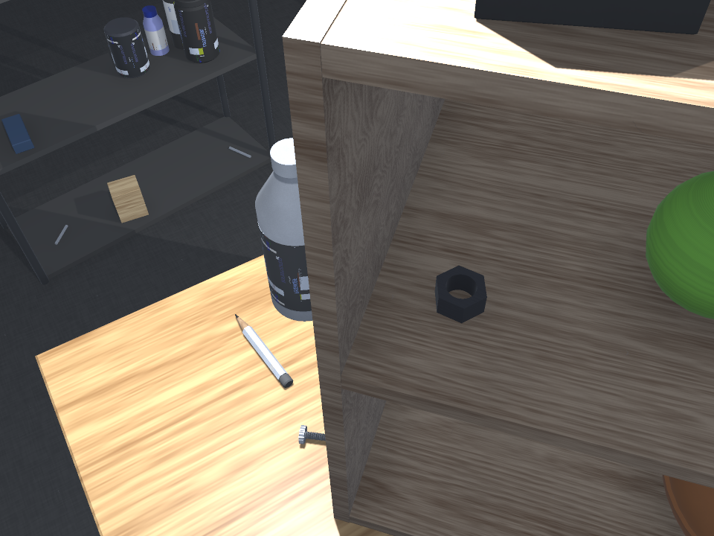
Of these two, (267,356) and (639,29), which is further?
(267,356)

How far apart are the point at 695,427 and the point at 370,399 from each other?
207 mm

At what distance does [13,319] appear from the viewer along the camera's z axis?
155.8 centimetres

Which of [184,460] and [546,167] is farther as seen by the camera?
[184,460]

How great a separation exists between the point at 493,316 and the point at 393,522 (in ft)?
0.663

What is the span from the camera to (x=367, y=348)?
1.210ft

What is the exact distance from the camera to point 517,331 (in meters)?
0.374

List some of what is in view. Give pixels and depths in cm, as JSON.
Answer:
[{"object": "nut", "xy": [463, 283], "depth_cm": 38.7}, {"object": "pencil", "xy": [265, 353], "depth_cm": 59.8}]

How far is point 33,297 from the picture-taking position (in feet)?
5.241

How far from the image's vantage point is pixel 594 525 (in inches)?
19.59

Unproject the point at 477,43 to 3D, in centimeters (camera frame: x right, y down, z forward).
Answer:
(3.6, -6.7, 21.0)

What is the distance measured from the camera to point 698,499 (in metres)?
0.504

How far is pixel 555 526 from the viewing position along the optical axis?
49.8cm

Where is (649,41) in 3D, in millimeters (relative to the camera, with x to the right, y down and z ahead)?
(87, -67, 209)

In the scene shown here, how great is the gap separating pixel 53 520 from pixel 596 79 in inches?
52.60

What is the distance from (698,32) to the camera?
0.688 feet

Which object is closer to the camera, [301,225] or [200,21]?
[301,225]

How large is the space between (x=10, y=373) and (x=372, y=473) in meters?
1.200
